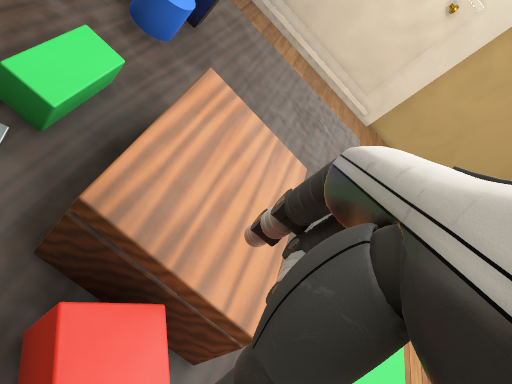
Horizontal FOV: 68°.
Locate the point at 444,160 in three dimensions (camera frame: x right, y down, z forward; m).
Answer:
(1.695, -0.283, 3.420)

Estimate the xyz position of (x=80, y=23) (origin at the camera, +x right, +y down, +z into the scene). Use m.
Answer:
(-0.175, -0.168, 0.380)

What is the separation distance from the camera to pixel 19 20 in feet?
1.09

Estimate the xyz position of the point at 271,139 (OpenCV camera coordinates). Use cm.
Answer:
(1.5, -5.1, 36.8)

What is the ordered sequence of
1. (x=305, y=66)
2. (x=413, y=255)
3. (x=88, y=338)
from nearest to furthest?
1. (x=413, y=255)
2. (x=88, y=338)
3. (x=305, y=66)

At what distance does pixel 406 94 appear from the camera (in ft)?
10.04

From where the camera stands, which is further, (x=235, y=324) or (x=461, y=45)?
(x=461, y=45)

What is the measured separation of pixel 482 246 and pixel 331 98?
3.16 meters

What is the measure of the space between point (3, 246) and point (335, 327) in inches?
9.25

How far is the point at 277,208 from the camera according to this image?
0.565ft

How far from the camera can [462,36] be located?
106.91 inches

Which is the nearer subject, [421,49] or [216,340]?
[216,340]

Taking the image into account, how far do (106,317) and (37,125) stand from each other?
6.69 inches

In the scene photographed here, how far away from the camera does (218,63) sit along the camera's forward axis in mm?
525

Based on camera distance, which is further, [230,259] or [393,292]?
[230,259]

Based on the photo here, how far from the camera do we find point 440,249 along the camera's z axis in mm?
68

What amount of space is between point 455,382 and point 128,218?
0.611ft

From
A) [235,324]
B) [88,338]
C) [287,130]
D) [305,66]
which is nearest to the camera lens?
[88,338]

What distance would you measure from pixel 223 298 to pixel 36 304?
4.55 inches

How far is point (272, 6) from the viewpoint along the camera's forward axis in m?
2.91

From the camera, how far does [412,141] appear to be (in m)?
3.39

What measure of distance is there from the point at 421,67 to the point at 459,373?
3.26 m

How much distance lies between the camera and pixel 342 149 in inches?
26.38
